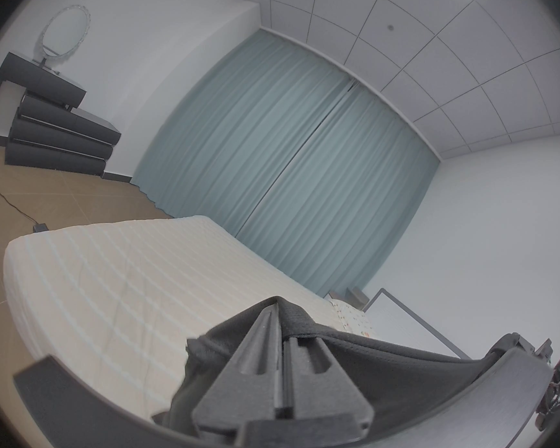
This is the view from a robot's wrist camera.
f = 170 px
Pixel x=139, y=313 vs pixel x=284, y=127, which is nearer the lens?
pixel x=139, y=313
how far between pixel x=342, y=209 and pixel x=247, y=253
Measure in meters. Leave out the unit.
1.15
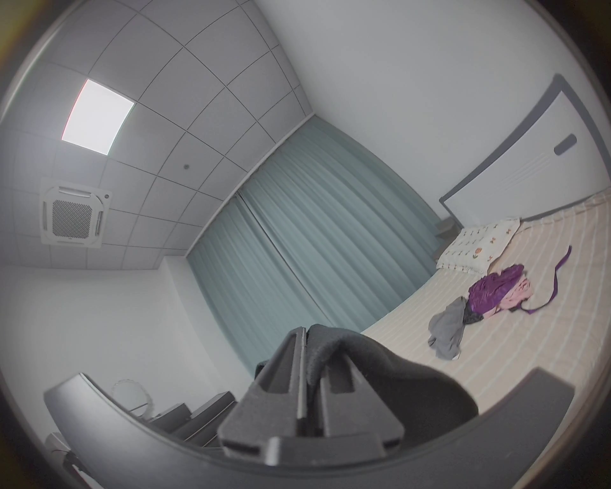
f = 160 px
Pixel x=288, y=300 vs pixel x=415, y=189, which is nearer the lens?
pixel x=415, y=189
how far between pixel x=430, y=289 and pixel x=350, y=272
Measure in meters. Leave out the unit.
0.85
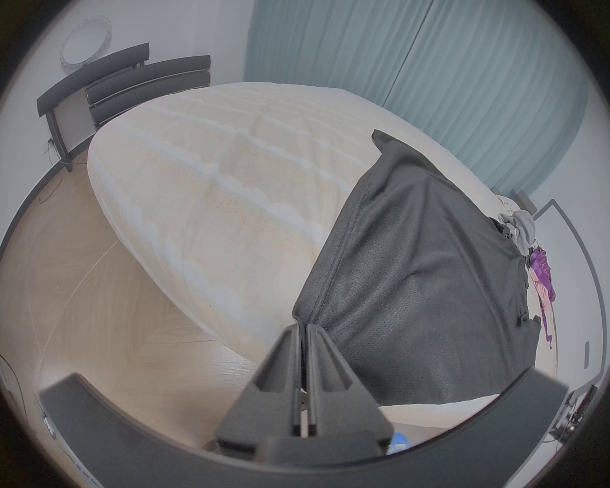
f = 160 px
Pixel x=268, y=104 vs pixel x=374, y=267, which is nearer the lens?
pixel x=374, y=267
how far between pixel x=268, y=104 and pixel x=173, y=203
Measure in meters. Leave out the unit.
0.30
